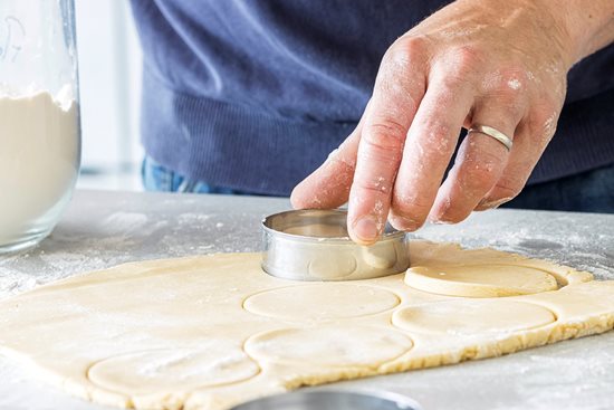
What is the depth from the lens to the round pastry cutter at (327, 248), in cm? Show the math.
Edge pixels: (264, 245), (408, 244)
Actual size across the line of sight: about 7.9 cm
Apparent size = sqrt((408 - 264)^2 + (245 - 244)^2) = 144 px
Focal length: about 1440 px
Depth = focal length * actual size / apparent size = 1440 * 7.9 / 144 = 79.0 cm
